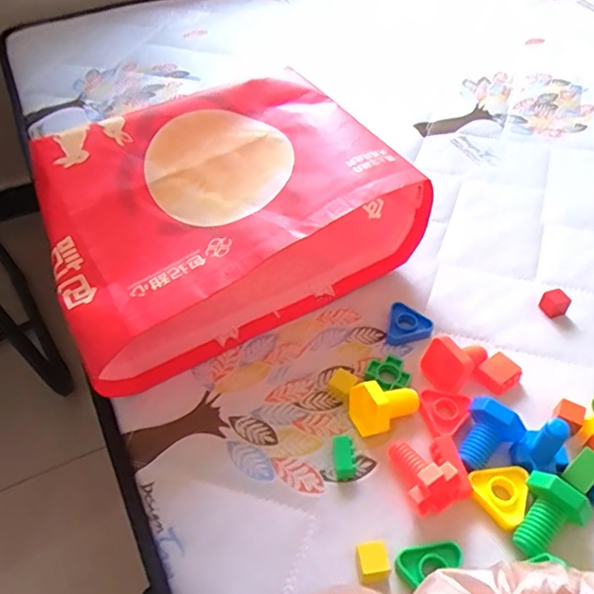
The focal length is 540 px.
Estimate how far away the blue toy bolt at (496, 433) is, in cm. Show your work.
Edges: (461, 459), (518, 415)
Real size ~ 5.9 cm
Size in the image = sqrt((518 - 461)**2 + (459 - 415)**2) = 72 px
Depth = focal length * real size / size in the image = 540 * 5.9 / 72 = 44.2 cm
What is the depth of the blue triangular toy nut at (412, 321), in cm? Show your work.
Edges: (387, 325), (433, 325)
Real size ~ 4.6 cm
Size in the image = 433 - 387 = 46 px
Depth = focal length * real size / size in the image = 540 * 4.6 / 46 = 54.0 cm
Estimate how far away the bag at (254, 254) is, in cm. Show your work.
Edges: (55, 292), (432, 185)
Real size ~ 40.7 cm
Size in the image = sqrt((432 - 55)**2 + (292 - 185)**2) = 392 px
Depth = focal length * real size / size in the image = 540 * 40.7 / 392 = 56.1 cm
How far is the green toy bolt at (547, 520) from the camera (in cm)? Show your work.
Edges: (551, 473), (527, 558)
Real size ~ 6.5 cm
Size in the image = sqrt((551 - 527)**2 + (558 - 473)**2) = 88 px
Depth = focal length * real size / size in the image = 540 * 6.5 / 88 = 39.9 cm
